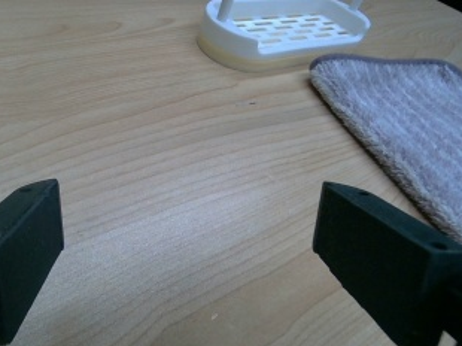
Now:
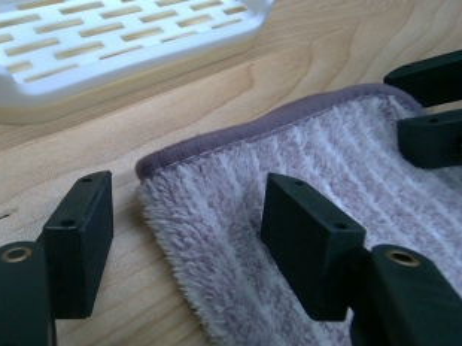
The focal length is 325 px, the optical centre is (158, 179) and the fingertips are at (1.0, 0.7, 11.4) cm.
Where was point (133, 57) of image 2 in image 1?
[304, 44]
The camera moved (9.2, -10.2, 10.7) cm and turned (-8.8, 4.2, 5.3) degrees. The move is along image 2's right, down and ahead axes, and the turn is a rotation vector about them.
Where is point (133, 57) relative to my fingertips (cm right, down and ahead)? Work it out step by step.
Match in image 1: (304, 44)
Lens distortion: small
With the camera's turn undone = (304, 44) rotated by (8.8, -4.2, -5.3) degrees = (271, -27)
Disparity in x = 271 - 133 = 138 px
Pixels from centre = 271 - 158 = 113 px
Depth = (focal length * move right - pixels from centre * move ahead) / disparity = (325 * 9.2 - 113 * 10.7) / 138 = (2990 - 1209.1) / 138 = 1780.9 / 138 = 12.9 cm
Right of the camera = (x - centre x) * depth / focal length = (133 - 158) * 12.9 / 325 = -1.0 cm
Down from the camera = (y - centre y) * depth / focal length = (57 - 179) * 12.9 / 325 = -4.8 cm
From the fingertips = (right, down, depth) - fingertips = (-1.0, -4.8, 12.9) - (1.0, 0.7, 11.4) = (-2.0, -5.5, 1.5) cm
Would the fingertips close on that exact spot? no
